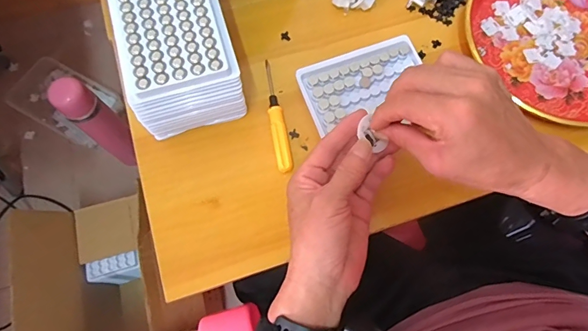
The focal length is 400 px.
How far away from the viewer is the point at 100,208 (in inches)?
29.91

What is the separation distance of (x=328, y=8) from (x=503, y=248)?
335mm

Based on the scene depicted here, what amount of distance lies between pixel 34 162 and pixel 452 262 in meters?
0.87

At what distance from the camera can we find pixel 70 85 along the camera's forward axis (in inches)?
26.53

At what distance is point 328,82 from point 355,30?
0.09 metres

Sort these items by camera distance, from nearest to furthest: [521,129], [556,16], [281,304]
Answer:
[521,129] → [281,304] → [556,16]

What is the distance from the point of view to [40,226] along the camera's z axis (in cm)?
68.6

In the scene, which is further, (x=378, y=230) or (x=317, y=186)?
(x=378, y=230)

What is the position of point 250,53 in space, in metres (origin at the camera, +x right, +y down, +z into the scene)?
(-0.047, -0.125, 0.449)

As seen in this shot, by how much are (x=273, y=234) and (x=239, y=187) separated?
59 millimetres

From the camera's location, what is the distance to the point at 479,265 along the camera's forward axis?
431mm

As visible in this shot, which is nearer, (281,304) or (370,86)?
(281,304)

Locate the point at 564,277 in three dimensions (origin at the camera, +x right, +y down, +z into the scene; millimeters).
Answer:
(289, 120, 413)

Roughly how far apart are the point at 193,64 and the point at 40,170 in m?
0.71

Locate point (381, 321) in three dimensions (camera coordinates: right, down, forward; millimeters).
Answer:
(90, 159, 406)

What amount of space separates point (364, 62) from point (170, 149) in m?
0.22

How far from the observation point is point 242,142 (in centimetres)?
42.3

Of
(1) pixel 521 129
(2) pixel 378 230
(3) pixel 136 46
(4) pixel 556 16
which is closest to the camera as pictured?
(1) pixel 521 129

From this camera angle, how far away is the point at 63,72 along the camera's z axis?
0.96 metres

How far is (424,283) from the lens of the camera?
43.0 cm

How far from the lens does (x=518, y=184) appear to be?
0.29 m

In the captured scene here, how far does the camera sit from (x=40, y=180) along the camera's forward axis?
0.89 m
